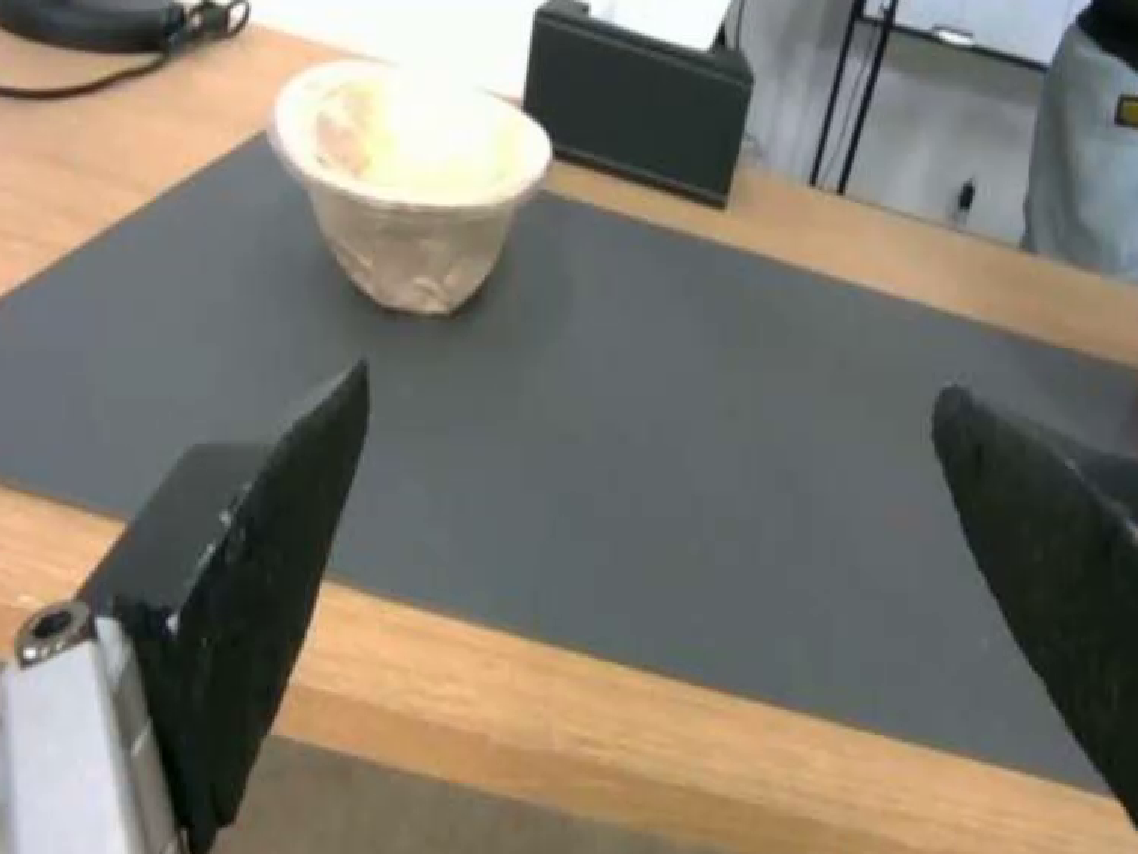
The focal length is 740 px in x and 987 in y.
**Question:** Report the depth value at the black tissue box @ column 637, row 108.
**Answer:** 64.5 cm.

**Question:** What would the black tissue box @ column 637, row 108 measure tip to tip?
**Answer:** 19.3 cm.

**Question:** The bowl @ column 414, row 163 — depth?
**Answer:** 46.9 cm.

